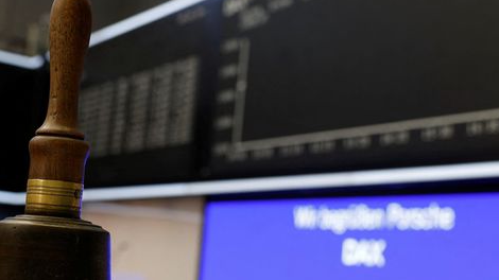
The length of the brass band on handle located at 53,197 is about 3.7 centimeters.
